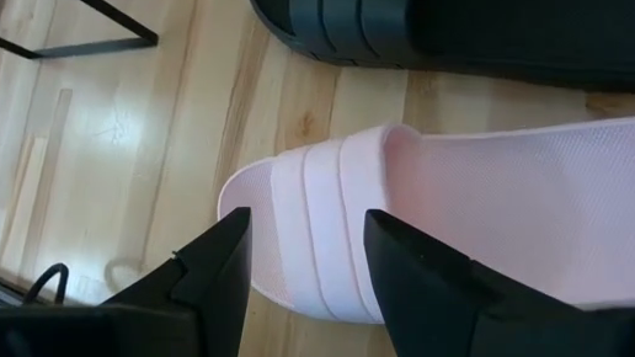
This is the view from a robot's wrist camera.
The pink slide @ 467,219 is positioned to the gripper's right.
Along the tool axis, the pink slide @ 467,219 sits beyond the tool tip by 9.1 centimetres.
